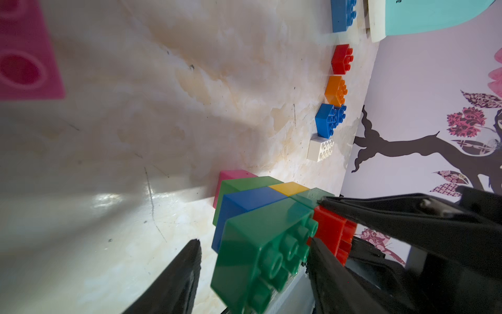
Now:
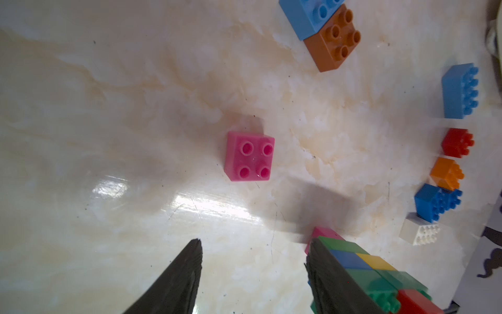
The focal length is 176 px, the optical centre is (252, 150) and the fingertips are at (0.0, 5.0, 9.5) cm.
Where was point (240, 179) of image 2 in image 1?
out of view
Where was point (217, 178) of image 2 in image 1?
out of view
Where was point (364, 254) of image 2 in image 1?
[278, 185]
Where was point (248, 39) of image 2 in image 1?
out of view
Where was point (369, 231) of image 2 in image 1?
[282, 160]
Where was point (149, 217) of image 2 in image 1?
out of view
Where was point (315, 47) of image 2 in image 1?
out of view
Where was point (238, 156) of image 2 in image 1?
out of view
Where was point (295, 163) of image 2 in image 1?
[156, 77]
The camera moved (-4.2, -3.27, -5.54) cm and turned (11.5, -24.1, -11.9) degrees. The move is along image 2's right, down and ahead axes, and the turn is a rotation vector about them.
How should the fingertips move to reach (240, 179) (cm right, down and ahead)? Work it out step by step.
In image 1: out of view, so can't triangulate
Estimated depth: about 12.5 cm
Right of the camera: about -0.8 cm
Down from the camera: about 1.9 cm
From the fingertips = (right, down, depth) - fingertips = (-0.8, 1.9, 12.5) - (0.0, 5.0, 9.5) = (-0.8, -3.1, 3.0) cm
Would closing now pinch that exact spot? no
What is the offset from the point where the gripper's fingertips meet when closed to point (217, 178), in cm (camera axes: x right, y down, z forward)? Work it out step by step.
In image 1: out of view, so can't triangulate
Estimated depth: about 13.8 cm
Right of the camera = (x - centre x) * depth / focal length = (217 - 252) * 13.8 / 176 = -2.7 cm
Down from the camera = (y - centre y) * depth / focal length = (178 - 150) * 13.8 / 176 = 2.2 cm
From the fingertips = (right, down, depth) - fingertips = (-2.7, 2.2, 13.8) - (0.0, 5.0, 9.5) = (-2.7, -2.8, 4.3) cm
Would closing now pinch that exact spot? no
